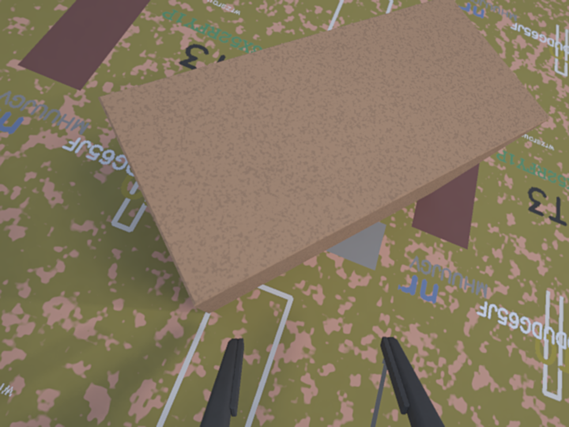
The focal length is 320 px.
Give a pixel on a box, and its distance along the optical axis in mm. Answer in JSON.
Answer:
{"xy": [313, 141], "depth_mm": 124}

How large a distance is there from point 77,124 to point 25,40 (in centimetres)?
7.8

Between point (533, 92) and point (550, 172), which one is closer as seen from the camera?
point (550, 172)

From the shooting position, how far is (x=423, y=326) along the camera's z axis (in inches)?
8.08

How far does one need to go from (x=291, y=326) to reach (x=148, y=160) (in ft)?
0.424

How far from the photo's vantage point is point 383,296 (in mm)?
207

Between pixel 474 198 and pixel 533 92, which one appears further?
pixel 533 92

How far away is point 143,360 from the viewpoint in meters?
0.172

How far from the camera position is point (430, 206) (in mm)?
235

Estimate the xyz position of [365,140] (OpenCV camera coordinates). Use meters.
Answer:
(0.033, -0.030, 0.128)

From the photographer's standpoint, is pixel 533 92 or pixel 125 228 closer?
pixel 125 228

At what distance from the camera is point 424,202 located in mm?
236

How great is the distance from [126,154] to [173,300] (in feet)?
0.341

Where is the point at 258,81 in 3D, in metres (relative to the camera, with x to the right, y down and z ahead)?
(-0.010, -0.054, 0.128)

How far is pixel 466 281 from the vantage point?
221 mm

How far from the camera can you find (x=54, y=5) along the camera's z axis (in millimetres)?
235

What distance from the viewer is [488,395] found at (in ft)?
0.650

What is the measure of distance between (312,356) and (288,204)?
0.116m
